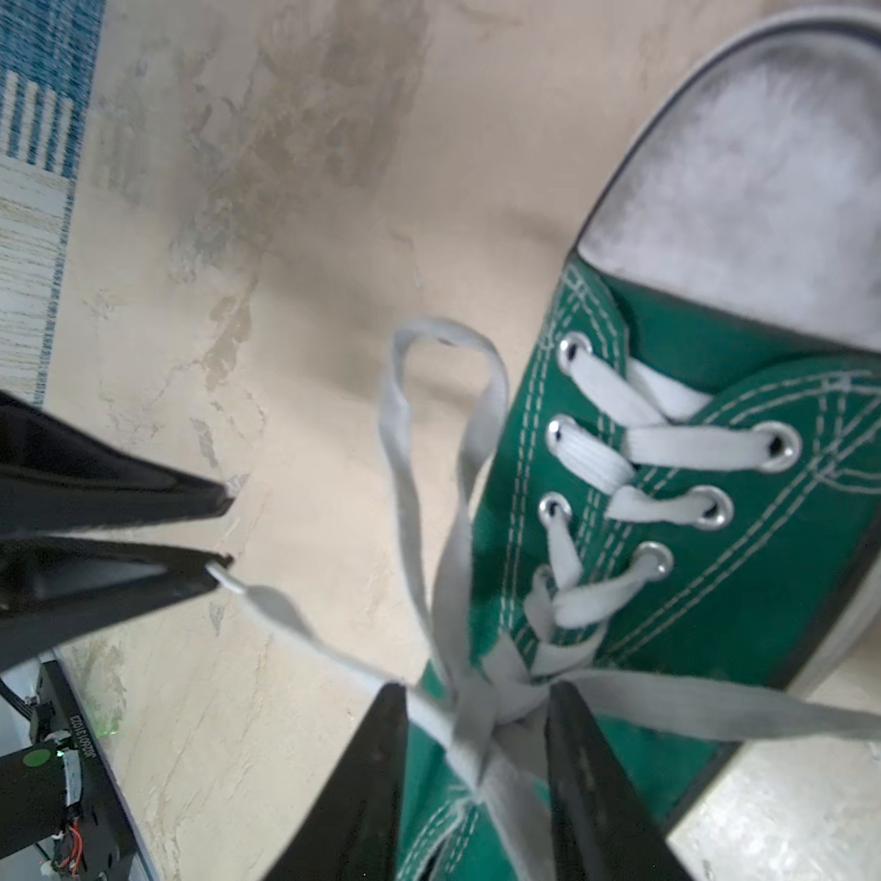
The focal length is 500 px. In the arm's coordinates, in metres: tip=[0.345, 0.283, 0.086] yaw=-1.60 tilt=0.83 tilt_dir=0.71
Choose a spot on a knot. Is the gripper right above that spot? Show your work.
Knot: at (467, 754)
Spot straight below the gripper: (490, 706)
Error right in the picture ≈ -0.003 m
Error up in the picture ≈ -0.007 m
Picture right, in the arm's axes = (cos(yaw), sin(yaw)) = (cos(-1.60), sin(-1.60)) = (-0.029, -1.000)
Picture up, in the arm's axes = (-sin(yaw), cos(yaw)) = (1.000, -0.029)
Move = error right × picture right + error up × picture up = -0.003 × (-0.029, -1.000) + (-0.007) × (1.000, -0.029) = (-0.007, 0.003) m
New position = tip + move = (0.345, 0.283) + (-0.007, 0.003) = (0.338, 0.286) m
Length of the move = √((-0.007)² + 0.003²) = 0.008 m
Lined up (within 0.02 m)? 0.008 < 0.02, so yes
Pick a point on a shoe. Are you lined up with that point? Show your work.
Shoe: at (731, 438)
Spot straight below the gripper: (490, 706)
Error right in the picture ≈ 0.044 m
Error up in the picture ≈ 0.049 m
Picture right, in the arm's axes = (cos(yaw), sin(yaw)) = (cos(-1.60), sin(-1.60)) = (-0.029, -1.000)
Picture up, in the arm's axes = (-sin(yaw), cos(yaw)) = (1.000, -0.029)
Move = error right × picture right + error up × picture up = 0.044 × (-0.029, -1.000) + 0.049 × (1.000, -0.029) = (0.048, -0.045) m
New position = tip + move = (0.345, 0.283) + (0.048, -0.045) = (0.393, 0.238) m
Length of the move = √(0.048² + (-0.045)²) = 0.066 m
Lined up (within 0.02 m)? 0.066 ≥ 0.02, so no
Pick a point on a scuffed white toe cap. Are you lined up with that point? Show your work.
Scuffed white toe cap: at (775, 209)
Spot straight below the gripper: (490, 706)
Error right in the picture ≈ 0.053 m
Error up in the picture ≈ 0.088 m
Picture right, in the arm's axes = (cos(yaw), sin(yaw)) = (cos(-1.60), sin(-1.60)) = (-0.029, -1.000)
Picture up, in the arm's axes = (-sin(yaw), cos(yaw)) = (1.000, -0.029)
Move = error right × picture right + error up × picture up = 0.053 × (-0.029, -1.000) + 0.088 × (1.000, -0.029) = (0.086, -0.056) m
New position = tip + move = (0.345, 0.283) + (0.086, -0.056) = (0.431, 0.227) m
Length of the move = √(0.086² + (-0.056)²) = 0.103 m
Lined up (within 0.02 m)? 0.103 ≥ 0.02, so no
